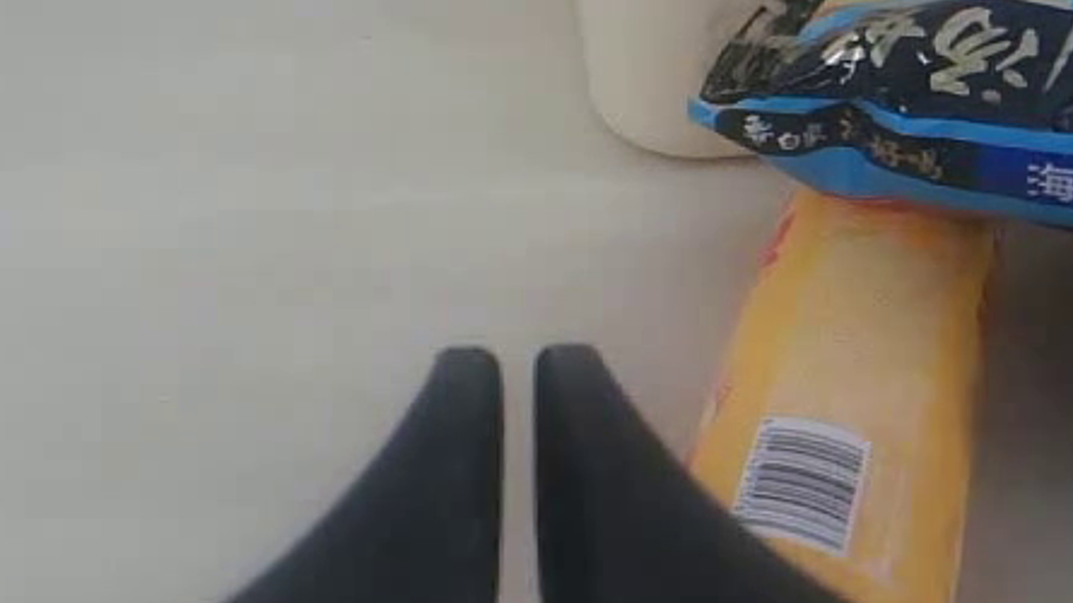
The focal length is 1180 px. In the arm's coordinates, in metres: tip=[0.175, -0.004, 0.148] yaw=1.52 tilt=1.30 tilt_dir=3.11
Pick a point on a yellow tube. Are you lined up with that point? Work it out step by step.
Yellow tube: pixel (852, 358)
Spot straight below the gripper: below the image
Offset right in the image ~ 0.072 m
Offset up in the image ~ 0.122 m
Image right, in the arm's axes = (cos(yaw), sin(yaw)) = (cos(1.52), sin(1.52)) = (0.051, 0.999)
Image up, in the arm's axes = (-sin(yaw), cos(yaw)) = (-0.999, 0.051)
Move = offset right * image right + offset up * image up = 0.072 * (0.051, 0.999) + 0.122 * (-0.999, 0.051) = (-0.118, 0.078) m
Goal = tip + move = (0.175, -0.004) + (-0.118, 0.078) = (0.057, 0.074) m
Distance to move = sqrt((-0.118)**2 + 0.078**2) = 0.141 m
Lined up (within 0.02 m)? 0.141 >= 0.02, so no
